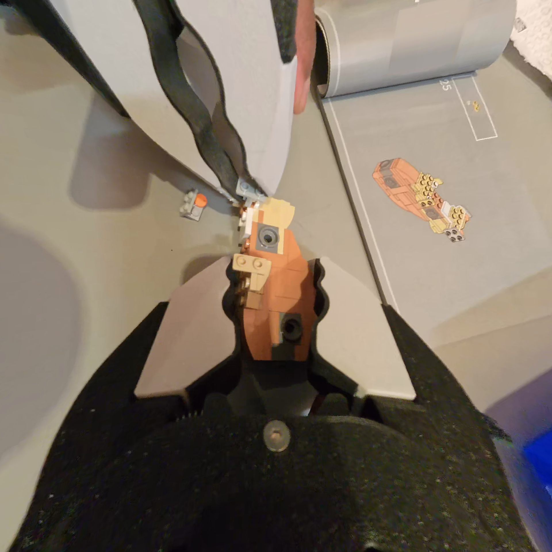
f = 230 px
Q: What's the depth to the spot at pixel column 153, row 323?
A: 0.082 metres
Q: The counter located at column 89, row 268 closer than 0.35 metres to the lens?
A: yep
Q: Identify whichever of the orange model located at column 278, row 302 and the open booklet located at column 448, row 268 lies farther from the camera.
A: the open booklet
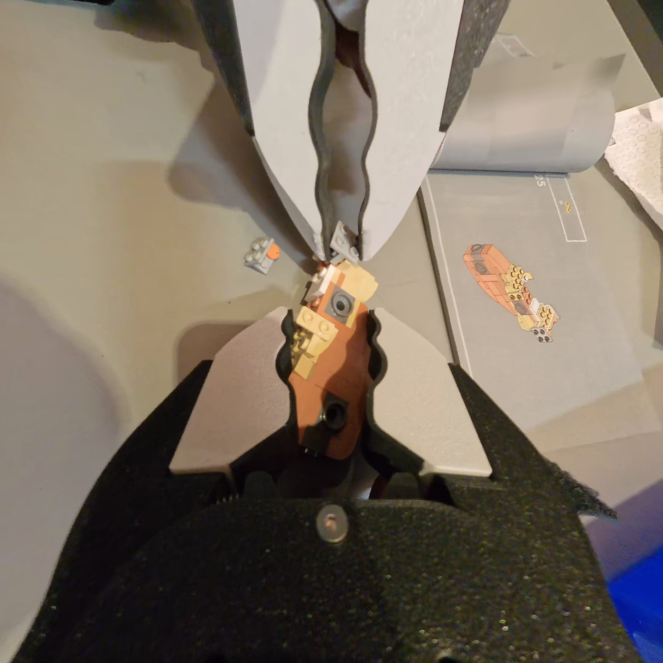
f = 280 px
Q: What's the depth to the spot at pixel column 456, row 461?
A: 0.064 metres
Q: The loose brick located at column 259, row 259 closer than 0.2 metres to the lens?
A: yep
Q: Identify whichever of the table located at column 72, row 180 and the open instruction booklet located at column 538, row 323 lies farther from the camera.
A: the open instruction booklet
